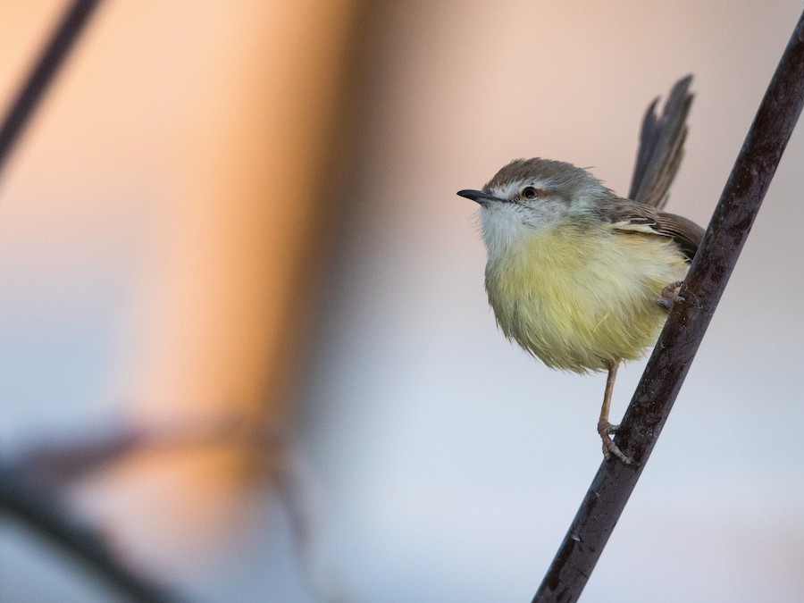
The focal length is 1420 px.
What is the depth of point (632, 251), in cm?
32.7
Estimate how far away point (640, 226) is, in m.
0.335
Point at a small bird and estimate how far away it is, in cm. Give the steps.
Pixel: (586, 255)
Edges: (557, 368), (686, 79)
Size in the image = sqrt((686 - 557)^2 + (368 - 79)^2) = 316 px
True size: about 7.4 cm
Distance from the camera = focal length * true size / size in the image = 1420 * 7.4 / 316 = 33.3 cm
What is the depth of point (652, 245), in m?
0.329
